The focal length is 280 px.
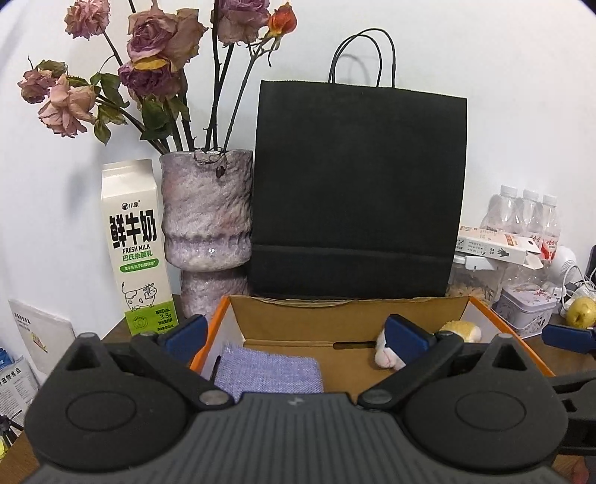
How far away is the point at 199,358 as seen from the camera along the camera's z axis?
20.9 cm

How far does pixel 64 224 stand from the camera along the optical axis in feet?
1.533

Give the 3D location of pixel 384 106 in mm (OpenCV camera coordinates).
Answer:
(100, -160, 274)

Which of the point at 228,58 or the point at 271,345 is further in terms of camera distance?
the point at 271,345

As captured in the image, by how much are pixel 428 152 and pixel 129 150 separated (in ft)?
1.558

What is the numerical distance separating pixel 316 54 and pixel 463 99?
0.753 feet

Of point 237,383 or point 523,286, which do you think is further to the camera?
point 523,286

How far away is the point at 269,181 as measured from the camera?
31.0 centimetres

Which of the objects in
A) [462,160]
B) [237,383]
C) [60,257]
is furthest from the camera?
[60,257]

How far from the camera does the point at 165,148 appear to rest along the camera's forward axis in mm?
306

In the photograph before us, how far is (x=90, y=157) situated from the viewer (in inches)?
16.49

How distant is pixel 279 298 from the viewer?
1.135ft

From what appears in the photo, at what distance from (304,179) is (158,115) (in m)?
0.199

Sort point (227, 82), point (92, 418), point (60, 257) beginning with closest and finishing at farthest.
1. point (92, 418)
2. point (227, 82)
3. point (60, 257)

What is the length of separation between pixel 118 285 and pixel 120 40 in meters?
0.466

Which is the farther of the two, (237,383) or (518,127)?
(518,127)

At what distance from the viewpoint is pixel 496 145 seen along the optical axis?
0.364m

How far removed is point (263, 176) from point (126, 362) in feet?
0.859

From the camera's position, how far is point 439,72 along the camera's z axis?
0.339 metres

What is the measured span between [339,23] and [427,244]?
0.361m

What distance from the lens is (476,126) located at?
14.15 inches

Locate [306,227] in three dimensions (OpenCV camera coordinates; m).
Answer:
(0.011, -0.024, 0.322)

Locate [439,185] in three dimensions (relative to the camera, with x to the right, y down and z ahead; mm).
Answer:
(166, -73, 286)
